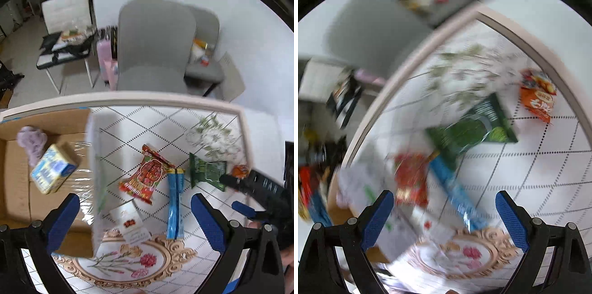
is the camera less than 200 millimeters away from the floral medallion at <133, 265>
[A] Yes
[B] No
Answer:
[B] No
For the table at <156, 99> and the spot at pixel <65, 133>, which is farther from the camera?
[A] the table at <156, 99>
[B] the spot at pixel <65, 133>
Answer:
[A] the table at <156, 99>
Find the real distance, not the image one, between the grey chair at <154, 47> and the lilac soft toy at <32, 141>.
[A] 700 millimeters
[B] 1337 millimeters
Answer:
[A] 700 millimeters
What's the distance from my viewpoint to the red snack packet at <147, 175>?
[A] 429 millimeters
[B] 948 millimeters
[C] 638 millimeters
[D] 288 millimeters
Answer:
[D] 288 millimeters
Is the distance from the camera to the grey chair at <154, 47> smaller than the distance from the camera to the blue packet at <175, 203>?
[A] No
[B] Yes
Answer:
[A] No
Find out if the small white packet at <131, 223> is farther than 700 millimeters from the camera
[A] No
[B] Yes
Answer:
[A] No
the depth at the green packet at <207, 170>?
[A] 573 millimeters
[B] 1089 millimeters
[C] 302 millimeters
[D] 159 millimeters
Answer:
[C] 302 millimeters
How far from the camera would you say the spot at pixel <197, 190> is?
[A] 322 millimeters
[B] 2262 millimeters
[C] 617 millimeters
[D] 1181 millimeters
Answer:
[A] 322 millimeters
